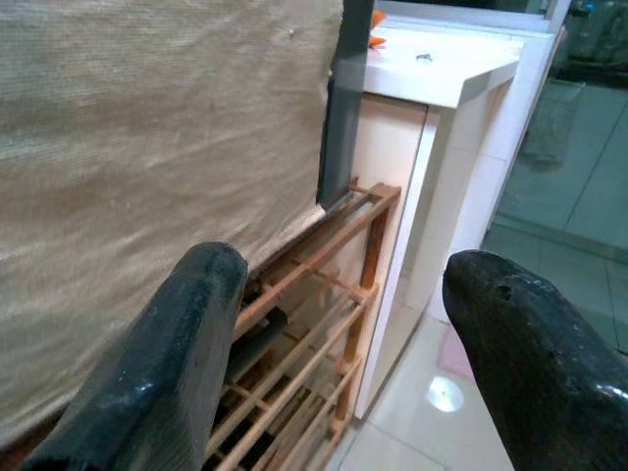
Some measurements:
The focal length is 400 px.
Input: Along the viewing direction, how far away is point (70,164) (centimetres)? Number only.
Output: 17.7
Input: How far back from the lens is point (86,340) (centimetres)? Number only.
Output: 21.4
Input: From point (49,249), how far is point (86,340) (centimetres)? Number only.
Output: 6.1
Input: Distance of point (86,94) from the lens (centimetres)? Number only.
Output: 17.4
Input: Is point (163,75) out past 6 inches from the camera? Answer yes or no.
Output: yes
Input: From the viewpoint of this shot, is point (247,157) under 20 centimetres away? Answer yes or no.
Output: no
